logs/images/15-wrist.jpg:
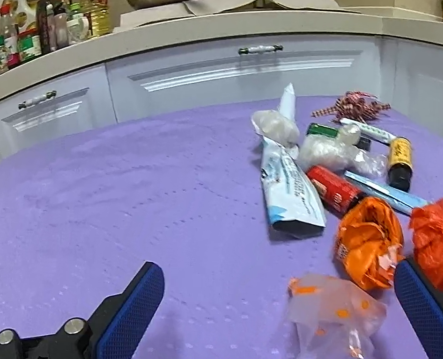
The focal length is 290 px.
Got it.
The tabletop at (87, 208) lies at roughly 27 cm from the camera.
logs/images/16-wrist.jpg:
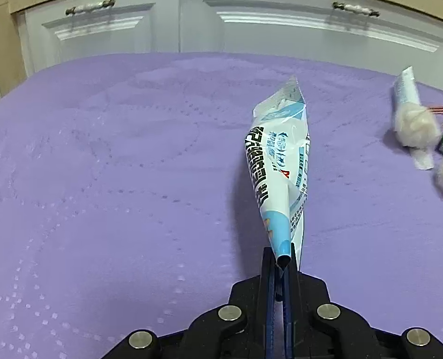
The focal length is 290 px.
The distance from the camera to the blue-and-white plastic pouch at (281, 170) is 13 cm.
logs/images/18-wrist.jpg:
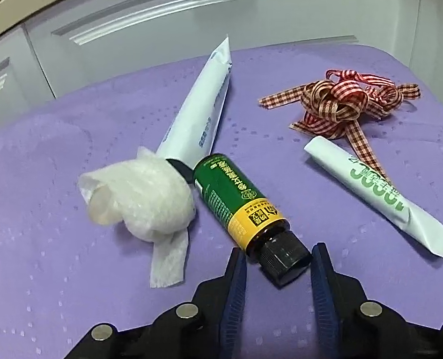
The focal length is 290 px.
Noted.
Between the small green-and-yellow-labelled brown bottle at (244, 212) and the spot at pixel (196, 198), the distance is 4 cm.
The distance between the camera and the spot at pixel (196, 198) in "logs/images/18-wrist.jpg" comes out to 16 cm.
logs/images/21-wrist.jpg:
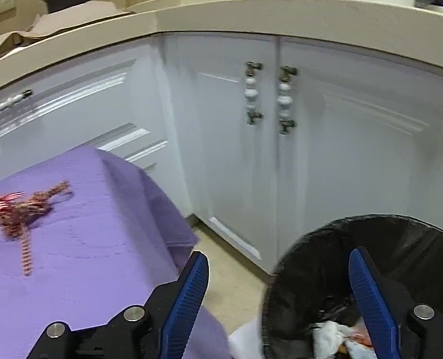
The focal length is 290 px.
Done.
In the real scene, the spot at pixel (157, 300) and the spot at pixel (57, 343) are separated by 4 cm, point to point.
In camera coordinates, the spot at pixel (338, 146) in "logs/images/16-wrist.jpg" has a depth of 23 cm.
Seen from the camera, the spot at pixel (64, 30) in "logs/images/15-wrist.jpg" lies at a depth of 64 cm.
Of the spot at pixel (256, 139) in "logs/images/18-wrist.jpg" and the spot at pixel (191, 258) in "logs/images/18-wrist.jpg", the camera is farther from the spot at pixel (256, 139) in "logs/images/18-wrist.jpg".
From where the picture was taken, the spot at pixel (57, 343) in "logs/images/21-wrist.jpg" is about 6 cm away.
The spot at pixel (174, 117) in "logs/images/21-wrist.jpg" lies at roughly 82 cm from the camera.
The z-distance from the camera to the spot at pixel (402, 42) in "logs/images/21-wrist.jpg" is 25 cm.
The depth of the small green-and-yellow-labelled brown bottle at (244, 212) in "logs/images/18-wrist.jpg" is 12 cm.
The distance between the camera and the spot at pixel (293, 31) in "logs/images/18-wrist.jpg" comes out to 53 cm.
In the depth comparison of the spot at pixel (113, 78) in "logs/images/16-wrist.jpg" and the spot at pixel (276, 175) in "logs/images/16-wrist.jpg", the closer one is the spot at pixel (276, 175) in "logs/images/16-wrist.jpg".
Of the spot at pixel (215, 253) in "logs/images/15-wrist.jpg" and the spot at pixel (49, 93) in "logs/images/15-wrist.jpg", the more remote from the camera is the spot at pixel (49, 93) in "logs/images/15-wrist.jpg".
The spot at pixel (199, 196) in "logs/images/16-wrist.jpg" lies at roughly 19 cm from the camera.
